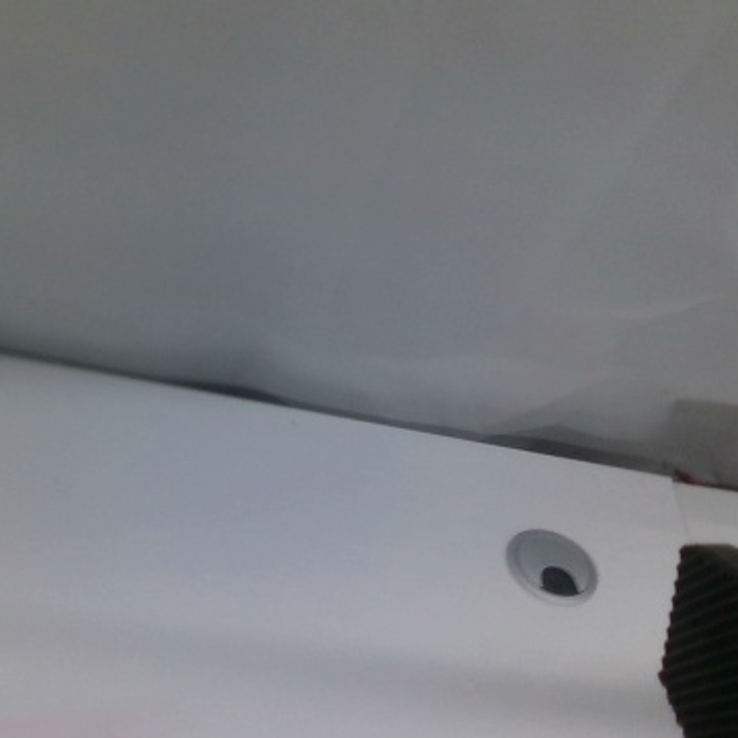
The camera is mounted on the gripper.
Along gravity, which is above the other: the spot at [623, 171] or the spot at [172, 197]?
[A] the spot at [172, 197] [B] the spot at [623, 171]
[B]
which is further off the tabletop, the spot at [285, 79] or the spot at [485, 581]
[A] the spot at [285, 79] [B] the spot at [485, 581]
[A]
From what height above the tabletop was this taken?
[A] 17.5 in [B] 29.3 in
[A]
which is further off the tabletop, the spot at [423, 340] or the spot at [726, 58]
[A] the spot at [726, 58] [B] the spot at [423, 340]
[A]
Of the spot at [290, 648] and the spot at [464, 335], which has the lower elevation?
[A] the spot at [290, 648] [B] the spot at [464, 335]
[A]
